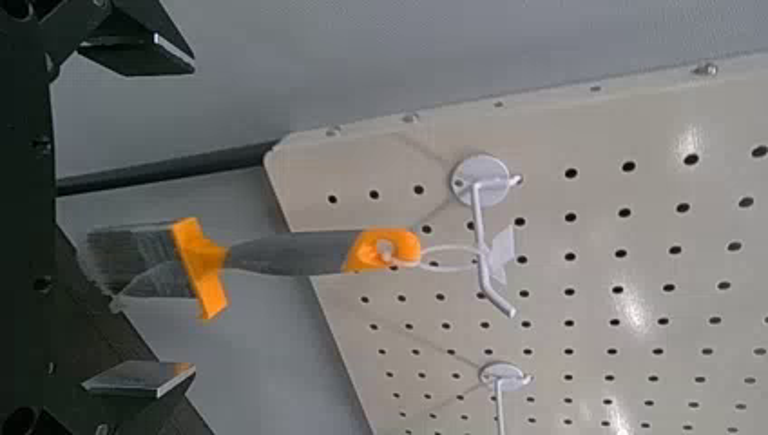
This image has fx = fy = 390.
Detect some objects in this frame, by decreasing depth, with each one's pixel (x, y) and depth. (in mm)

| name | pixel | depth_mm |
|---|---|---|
| white metal hook | [502, 377] | 310 |
| white pegboard | [640, 214] | 222 |
| white metal hook | [484, 276] | 161 |

